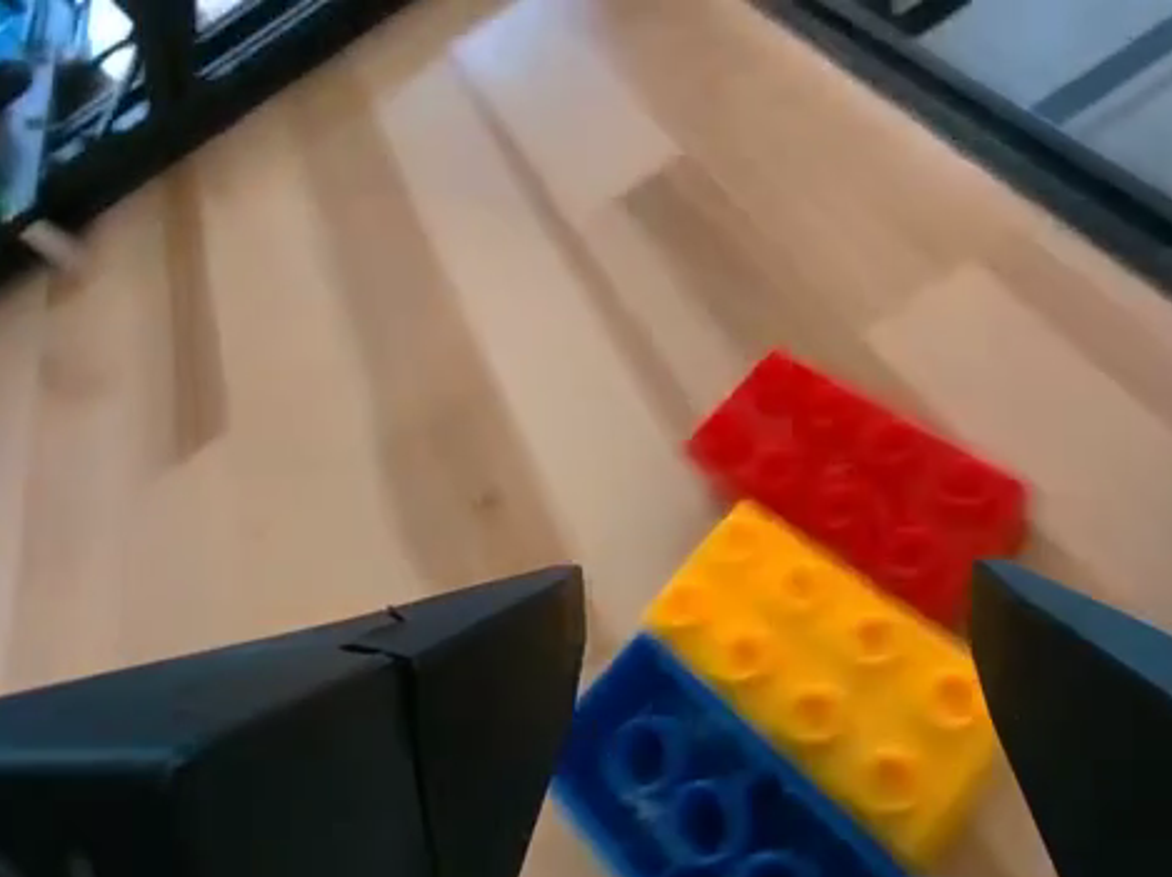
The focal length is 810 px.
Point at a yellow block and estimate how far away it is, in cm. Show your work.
Location: (850, 683)
Opposite edges: (698, 547), (976, 792)
Apparent size = √((976 - 698)² + (792 - 547)²) = 371 px
Real size ≈ 5.8 cm
Distance from the camera = focal length · real size / apparent size = 810 · 5.8 / 371 = 12.7 cm
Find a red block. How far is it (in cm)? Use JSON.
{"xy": [910, 508], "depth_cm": 14.2}
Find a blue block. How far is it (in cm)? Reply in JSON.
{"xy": [705, 820], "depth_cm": 12.4}
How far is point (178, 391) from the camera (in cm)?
27.7
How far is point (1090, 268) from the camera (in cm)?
17.0
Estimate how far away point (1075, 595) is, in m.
0.09
